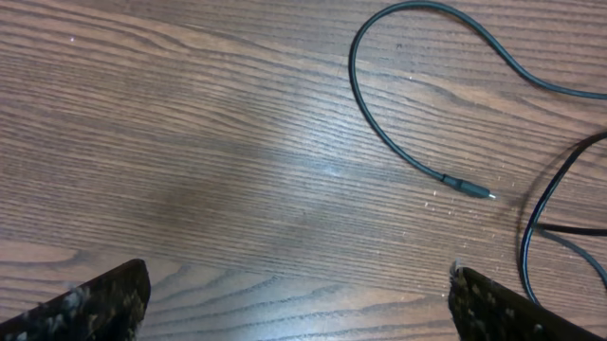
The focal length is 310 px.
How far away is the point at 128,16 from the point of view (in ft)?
0.671

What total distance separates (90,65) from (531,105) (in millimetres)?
321

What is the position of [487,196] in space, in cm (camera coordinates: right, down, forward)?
(13.7, 1.9, 23.0)

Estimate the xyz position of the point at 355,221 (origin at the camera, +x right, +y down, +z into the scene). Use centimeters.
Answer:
(3.7, 3.7, 22.7)

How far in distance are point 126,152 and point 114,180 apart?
2.1 cm

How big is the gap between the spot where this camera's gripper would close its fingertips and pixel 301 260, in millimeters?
133

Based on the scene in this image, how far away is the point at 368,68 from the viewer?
222 mm

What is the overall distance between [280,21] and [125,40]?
10.5 centimetres

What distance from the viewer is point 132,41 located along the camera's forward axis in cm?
20.6

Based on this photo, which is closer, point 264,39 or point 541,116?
point 264,39

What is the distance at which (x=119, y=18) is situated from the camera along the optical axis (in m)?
0.204

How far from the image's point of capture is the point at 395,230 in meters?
0.230

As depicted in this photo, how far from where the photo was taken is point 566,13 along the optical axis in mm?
235

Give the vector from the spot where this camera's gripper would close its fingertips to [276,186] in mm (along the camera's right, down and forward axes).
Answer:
(-19, -23, 125)

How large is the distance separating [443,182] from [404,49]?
4.04 inches

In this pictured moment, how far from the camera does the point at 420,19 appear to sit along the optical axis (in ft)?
0.736

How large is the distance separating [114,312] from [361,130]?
0.184 m

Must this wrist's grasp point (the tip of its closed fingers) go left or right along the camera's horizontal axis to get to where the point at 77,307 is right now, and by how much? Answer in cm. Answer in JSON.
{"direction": "left", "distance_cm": 4.8}

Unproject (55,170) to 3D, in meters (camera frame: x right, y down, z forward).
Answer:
(-0.167, -0.001, 0.205)

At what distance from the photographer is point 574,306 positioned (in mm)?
248

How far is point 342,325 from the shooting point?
0.230 m

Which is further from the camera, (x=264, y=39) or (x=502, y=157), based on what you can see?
(x=502, y=157)

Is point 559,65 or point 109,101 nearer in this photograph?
point 109,101

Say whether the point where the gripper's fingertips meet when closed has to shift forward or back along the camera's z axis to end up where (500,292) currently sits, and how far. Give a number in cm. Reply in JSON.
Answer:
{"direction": "back", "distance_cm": 2.0}

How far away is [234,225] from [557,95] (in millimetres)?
266
